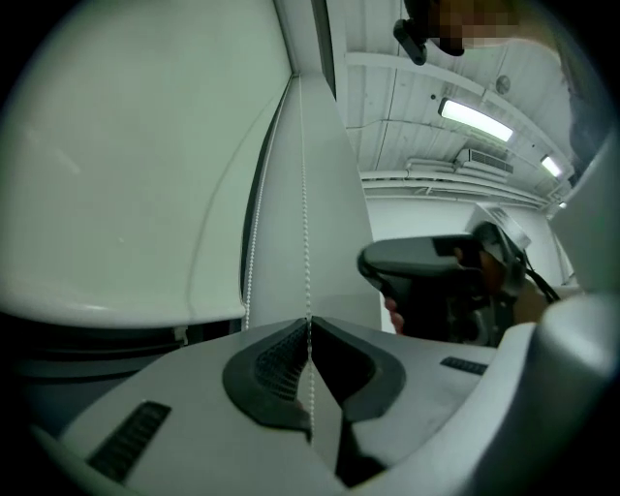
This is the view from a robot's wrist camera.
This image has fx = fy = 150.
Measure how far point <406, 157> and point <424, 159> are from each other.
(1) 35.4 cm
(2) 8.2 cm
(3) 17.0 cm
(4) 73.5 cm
(1)

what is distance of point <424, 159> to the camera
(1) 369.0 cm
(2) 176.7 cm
(2)

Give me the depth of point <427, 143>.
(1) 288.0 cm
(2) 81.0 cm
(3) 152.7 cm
(3)

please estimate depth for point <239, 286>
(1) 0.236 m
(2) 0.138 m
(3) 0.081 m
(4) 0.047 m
(1)

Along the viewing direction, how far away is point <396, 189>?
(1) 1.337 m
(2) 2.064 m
(2)

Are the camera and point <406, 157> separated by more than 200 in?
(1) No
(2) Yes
(1)

